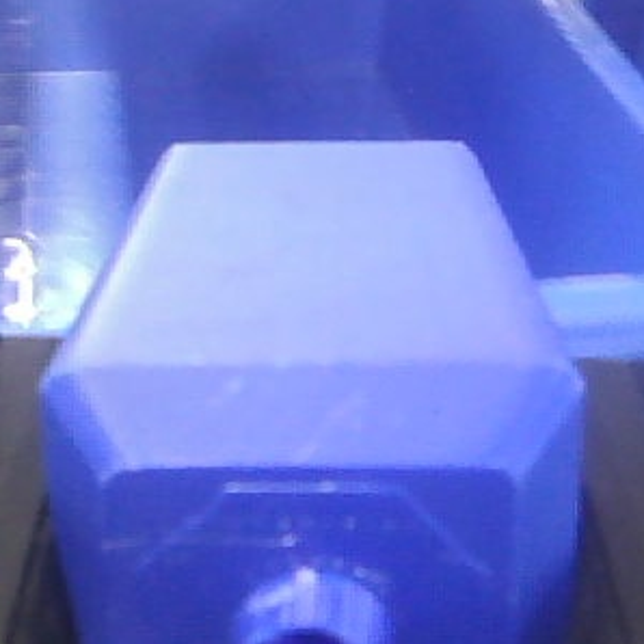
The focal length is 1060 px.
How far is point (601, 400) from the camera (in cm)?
10.5
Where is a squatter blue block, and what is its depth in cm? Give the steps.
Pixel: (310, 327)
Opposite edges: (46, 448), (580, 448)
Span in the image = 580 - 46 = 534 px
Physical span: about 4.2 cm
Distance from the camera = focal length * physical span / span in the image = 1060 * 4.2 / 534 = 8.3 cm
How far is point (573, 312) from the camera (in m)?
0.341
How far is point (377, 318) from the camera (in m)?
0.092
